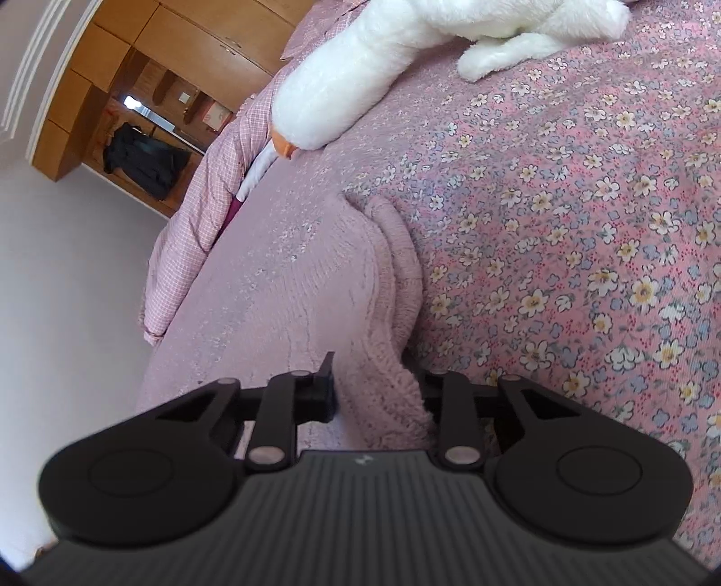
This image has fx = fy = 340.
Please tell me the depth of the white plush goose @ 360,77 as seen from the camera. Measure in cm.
32.4 cm
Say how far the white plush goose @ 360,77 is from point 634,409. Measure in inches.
14.9 in
